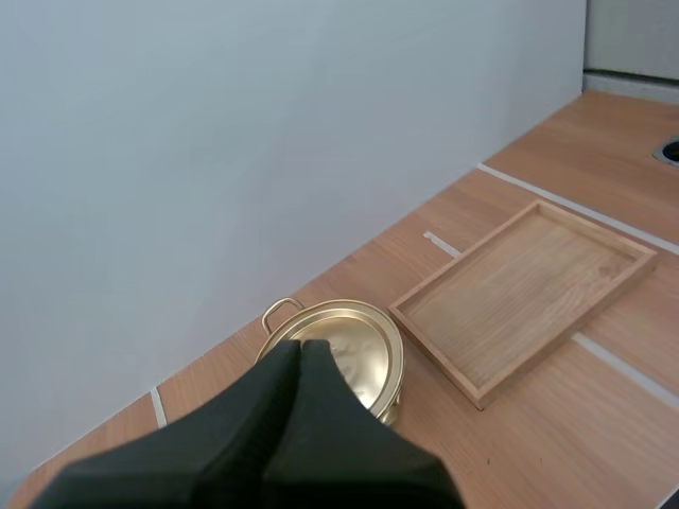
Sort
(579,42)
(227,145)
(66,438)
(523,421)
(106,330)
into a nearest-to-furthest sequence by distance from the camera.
(523,421), (227,145), (106,330), (66,438), (579,42)

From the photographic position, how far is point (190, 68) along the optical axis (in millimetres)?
402

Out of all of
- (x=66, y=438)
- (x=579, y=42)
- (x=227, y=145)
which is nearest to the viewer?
(x=227, y=145)

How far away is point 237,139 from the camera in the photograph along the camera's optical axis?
46.2 centimetres

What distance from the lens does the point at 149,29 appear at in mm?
368

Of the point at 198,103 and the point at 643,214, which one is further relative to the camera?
the point at 643,214

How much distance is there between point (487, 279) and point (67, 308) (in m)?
0.492

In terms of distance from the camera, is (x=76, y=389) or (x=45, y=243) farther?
(x=76, y=389)

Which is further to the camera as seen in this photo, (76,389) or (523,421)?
(76,389)

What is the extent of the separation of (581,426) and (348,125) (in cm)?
41.6

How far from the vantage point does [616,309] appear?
1.437 feet

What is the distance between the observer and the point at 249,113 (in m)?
0.455

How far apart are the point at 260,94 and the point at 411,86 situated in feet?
0.685

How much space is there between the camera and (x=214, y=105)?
16.98 inches

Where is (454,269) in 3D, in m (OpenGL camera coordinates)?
(0.138, -0.021, -0.530)

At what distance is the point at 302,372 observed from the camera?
10.0 centimetres

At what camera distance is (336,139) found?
1.733 feet

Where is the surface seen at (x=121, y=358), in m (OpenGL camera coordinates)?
(-0.291, -0.136, -0.527)

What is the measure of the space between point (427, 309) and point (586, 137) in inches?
15.86

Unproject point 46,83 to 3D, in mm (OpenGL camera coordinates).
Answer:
(-258, 146, -350)

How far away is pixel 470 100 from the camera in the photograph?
0.610 metres

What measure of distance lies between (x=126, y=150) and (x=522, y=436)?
1.554 feet

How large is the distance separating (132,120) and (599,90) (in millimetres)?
750
